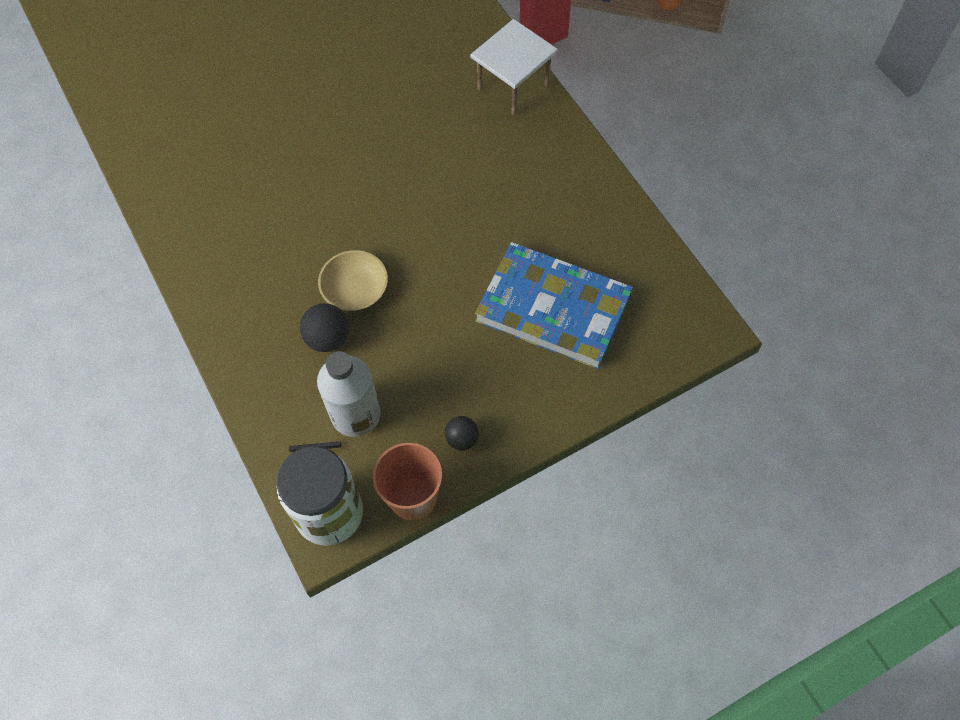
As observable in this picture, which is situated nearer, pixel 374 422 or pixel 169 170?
pixel 374 422

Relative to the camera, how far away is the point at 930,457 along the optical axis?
208.6 centimetres

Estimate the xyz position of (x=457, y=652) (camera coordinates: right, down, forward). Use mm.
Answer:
(-44, 566, 1933)

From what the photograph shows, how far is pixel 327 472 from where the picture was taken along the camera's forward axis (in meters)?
1.106

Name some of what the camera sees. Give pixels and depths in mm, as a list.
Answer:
- bottle (349,394): 1164 mm
- ball (461,433): 1218 mm

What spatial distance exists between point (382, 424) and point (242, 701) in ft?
2.987

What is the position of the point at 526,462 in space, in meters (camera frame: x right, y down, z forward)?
(0.058, 0.128, 1.244)

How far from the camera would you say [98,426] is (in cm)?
215.2

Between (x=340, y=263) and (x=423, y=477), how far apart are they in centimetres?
32.9

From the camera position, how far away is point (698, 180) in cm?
240.0

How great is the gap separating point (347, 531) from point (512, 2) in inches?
74.47

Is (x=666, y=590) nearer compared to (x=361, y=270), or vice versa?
(x=361, y=270)

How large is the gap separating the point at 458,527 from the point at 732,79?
1349mm

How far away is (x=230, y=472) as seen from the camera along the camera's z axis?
210.1 cm

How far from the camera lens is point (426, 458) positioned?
46.31 inches

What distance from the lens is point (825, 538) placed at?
2016 mm

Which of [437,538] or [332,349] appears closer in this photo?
[332,349]

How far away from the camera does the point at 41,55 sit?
2610mm
